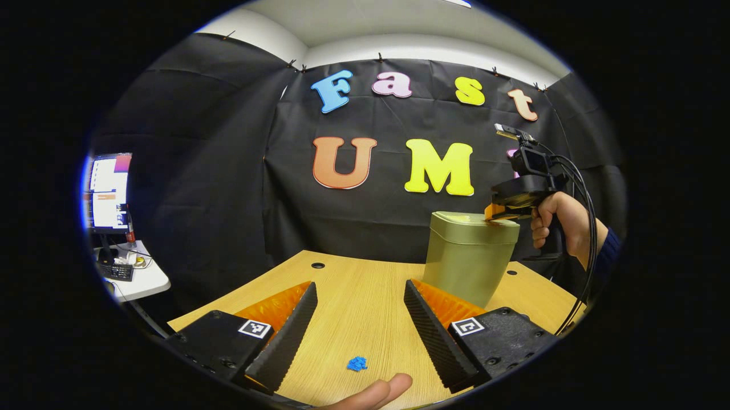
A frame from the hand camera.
real distance the wooden table @ [353, 307] to the green bin @ [470, 256] ... 0.29 m
the wooden table @ [353, 307] depth value ... 0.38 m
depth reading for the surface at [251, 97] ... 0.58 m
